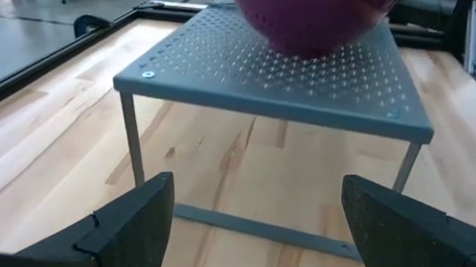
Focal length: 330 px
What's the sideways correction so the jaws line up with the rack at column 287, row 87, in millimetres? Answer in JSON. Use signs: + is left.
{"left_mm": -33}
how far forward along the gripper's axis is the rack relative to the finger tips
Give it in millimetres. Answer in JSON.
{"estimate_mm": 146}
